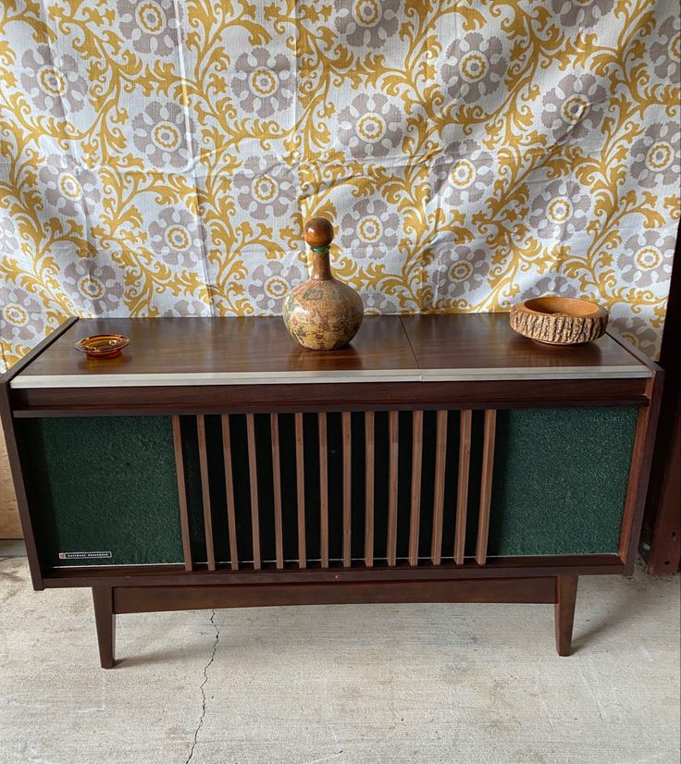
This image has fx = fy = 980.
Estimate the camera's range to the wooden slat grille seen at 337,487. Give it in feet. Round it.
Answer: About 6ft.
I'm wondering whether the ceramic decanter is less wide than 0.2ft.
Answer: Nope.
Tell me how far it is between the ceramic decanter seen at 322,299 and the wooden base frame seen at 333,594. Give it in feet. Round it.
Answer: About 2ft.
